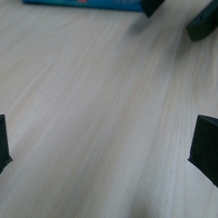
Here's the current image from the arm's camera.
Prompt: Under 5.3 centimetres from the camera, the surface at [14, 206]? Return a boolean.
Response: False

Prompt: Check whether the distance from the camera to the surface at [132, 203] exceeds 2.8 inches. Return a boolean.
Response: True

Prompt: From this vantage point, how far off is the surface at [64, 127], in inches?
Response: Estimated at 6.2 inches.

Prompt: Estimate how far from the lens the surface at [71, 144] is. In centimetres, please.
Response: Close to 14.9 centimetres.

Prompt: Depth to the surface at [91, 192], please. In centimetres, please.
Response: Estimated at 12.9 centimetres.

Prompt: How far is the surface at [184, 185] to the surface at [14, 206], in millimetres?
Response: Approximately 113 millimetres.

